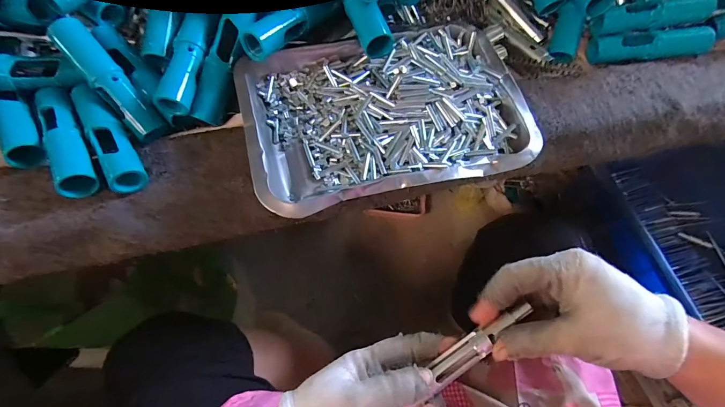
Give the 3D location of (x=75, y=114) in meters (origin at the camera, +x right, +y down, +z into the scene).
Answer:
(-0.265, -0.083, 0.332)

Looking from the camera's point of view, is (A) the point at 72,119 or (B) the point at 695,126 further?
(B) the point at 695,126

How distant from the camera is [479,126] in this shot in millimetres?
334

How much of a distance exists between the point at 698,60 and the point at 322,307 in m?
0.79

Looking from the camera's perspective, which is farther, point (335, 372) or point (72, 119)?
point (72, 119)

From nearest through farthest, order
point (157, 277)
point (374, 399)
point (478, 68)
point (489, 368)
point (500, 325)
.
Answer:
point (374, 399) → point (500, 325) → point (478, 68) → point (489, 368) → point (157, 277)

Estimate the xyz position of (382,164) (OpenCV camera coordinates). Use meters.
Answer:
(0.018, -0.035, 0.319)

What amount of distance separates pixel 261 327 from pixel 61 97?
663 millimetres

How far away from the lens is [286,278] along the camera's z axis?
3.007ft

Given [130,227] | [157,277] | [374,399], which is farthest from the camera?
[157,277]

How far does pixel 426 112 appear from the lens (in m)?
0.33

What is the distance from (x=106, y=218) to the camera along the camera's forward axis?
1.015 ft

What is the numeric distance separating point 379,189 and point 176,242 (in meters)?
0.20

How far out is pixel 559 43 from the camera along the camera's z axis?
41.4 centimetres

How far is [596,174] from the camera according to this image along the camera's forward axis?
0.60m

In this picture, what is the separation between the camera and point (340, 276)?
89.2 centimetres

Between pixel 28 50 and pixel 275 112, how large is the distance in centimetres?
24.7

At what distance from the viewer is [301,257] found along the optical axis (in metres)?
0.93

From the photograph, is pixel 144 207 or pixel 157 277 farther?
pixel 157 277

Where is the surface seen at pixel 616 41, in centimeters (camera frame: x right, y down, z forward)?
(28.4, -18.1, 40.0)

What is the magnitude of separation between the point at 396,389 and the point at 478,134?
0.746 feet

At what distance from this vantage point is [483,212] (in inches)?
38.74

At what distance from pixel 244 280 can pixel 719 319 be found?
0.95 metres
